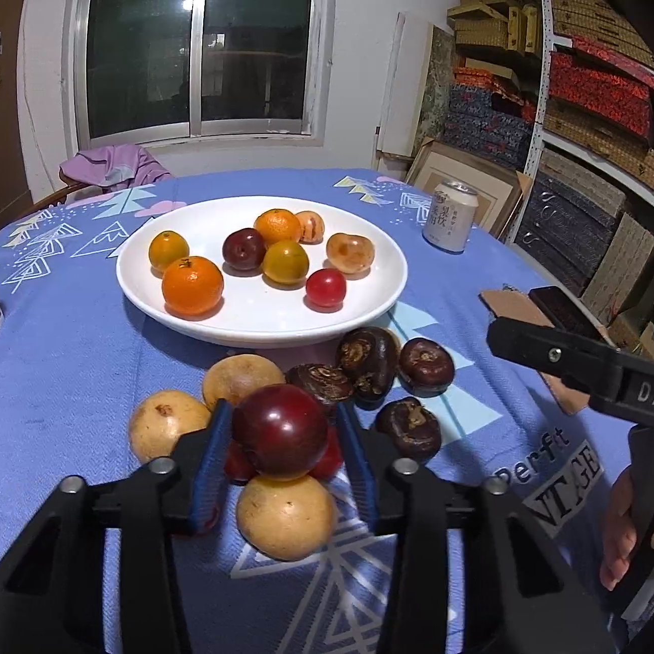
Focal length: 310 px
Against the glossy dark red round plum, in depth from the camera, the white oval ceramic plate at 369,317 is farther.
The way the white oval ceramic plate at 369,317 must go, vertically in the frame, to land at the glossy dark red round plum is down.
